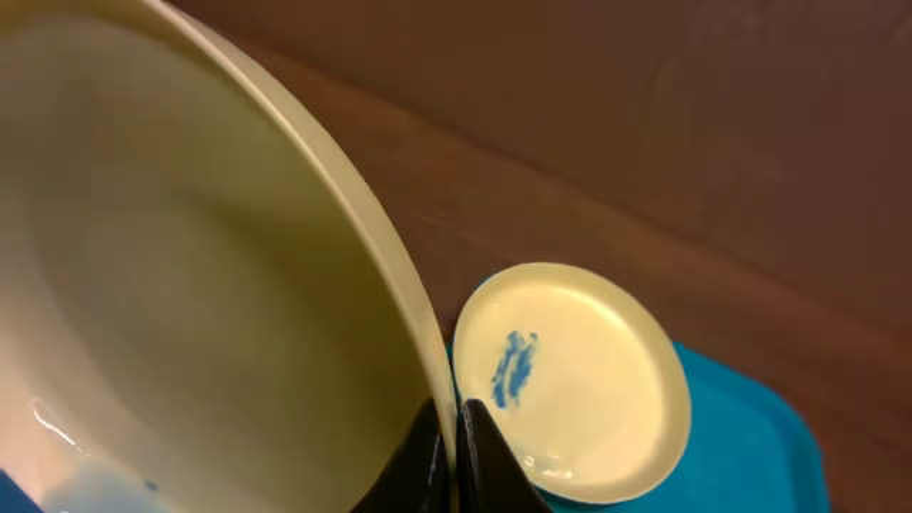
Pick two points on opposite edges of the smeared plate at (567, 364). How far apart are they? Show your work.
Actual span ≈ 18.9 cm
Opposite edges: (491, 276), (659, 482)
Span in the image = √((659 - 491)² + (482 - 276)²) = 266 px
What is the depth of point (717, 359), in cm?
42.2
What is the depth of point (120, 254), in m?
0.120
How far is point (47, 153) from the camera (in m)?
0.113
